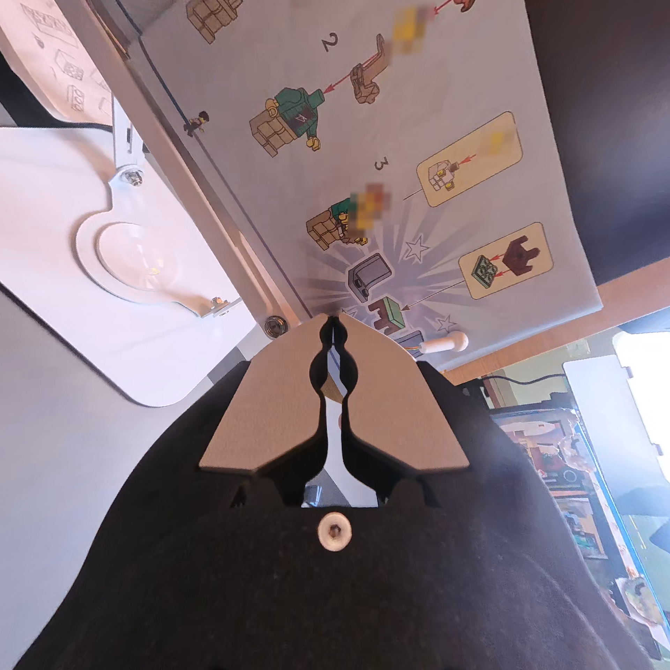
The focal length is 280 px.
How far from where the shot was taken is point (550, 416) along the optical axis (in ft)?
1.06

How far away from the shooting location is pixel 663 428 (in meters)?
0.34

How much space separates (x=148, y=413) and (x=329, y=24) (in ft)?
0.84

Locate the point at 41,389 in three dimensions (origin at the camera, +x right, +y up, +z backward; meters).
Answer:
(-0.187, -0.035, -0.179)

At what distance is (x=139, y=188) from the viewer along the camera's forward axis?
0.27m

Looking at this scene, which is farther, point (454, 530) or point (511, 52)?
point (511, 52)

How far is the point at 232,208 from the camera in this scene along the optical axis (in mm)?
122

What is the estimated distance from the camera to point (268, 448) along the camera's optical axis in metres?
0.07

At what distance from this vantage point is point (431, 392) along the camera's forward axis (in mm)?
84

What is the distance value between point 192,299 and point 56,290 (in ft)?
0.31

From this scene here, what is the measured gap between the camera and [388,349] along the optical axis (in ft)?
0.33

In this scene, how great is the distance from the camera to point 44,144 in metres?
0.22

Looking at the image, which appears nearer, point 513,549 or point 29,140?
point 513,549

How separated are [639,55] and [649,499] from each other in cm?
48.1

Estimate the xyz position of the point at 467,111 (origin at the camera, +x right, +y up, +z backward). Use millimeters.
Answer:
(50, 84, -105)

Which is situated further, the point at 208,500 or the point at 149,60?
the point at 149,60

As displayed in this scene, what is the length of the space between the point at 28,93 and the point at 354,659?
386mm

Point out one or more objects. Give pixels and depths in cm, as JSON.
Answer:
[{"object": "instruction booklet", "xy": [362, 145], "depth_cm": 11.1}]
